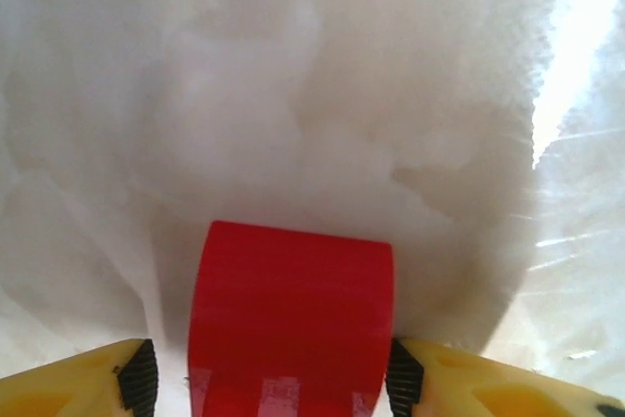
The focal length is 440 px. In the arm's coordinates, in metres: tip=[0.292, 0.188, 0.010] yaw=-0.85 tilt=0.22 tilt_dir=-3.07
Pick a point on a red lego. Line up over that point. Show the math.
Red lego: pixel (294, 307)
Going straight down, the gripper lands at: (273, 360)
Gap right in the image ≈ 0.005 m
Gap up in the image ≈ 0.028 m
Image right, in the arm's axes = (cos(yaw), sin(yaw)) = (cos(-0.85), sin(-0.85)) = (0.660, -0.751)
Image up, in the arm's axes = (-sin(yaw), cos(yaw)) = (0.751, 0.660)
Move = gap right × image right + gap up × image up = 0.005 × (0.660, -0.751) + 0.028 × (0.751, 0.660) = (0.024, 0.015) m
Target = tip + move = (0.292, 0.188) + (0.024, 0.015) = (0.316, 0.203) m
Distance to move = √(0.024² + 0.015²) = 0.028 m
Lined up before the move (within 0.02 m)? 0.028 ≥ 0.02, so no
